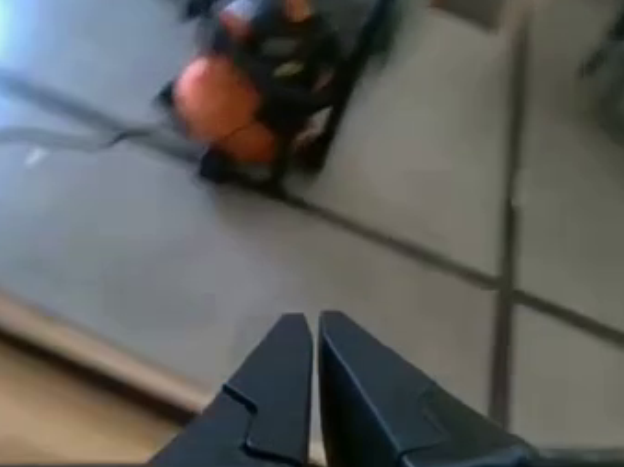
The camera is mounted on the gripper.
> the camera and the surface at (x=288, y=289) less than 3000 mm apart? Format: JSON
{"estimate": true}
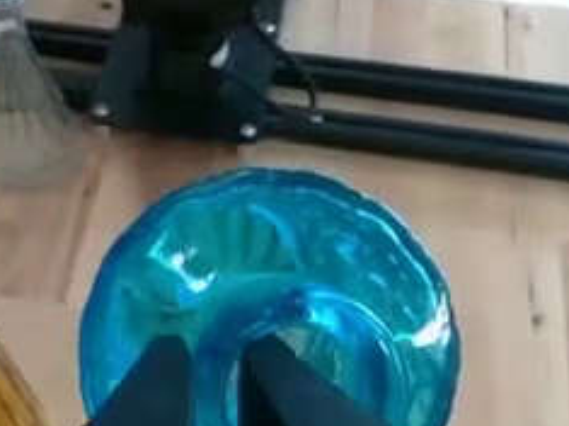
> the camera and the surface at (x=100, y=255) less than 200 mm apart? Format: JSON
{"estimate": false}
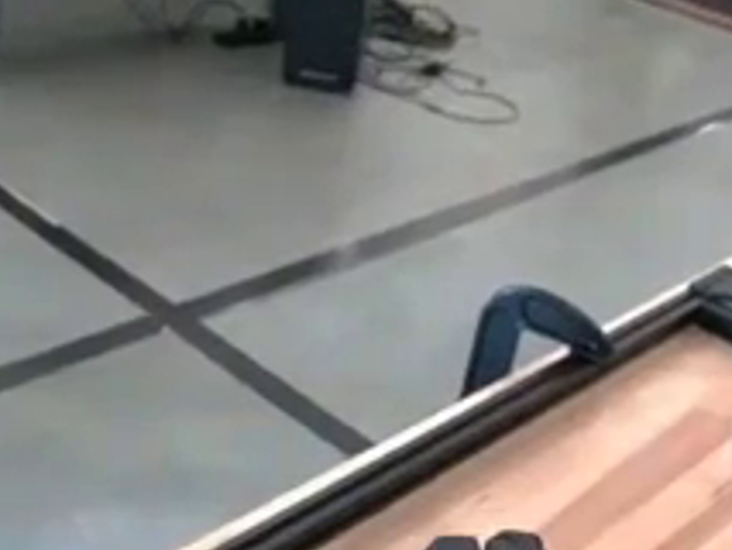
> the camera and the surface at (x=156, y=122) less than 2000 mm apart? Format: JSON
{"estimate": false}
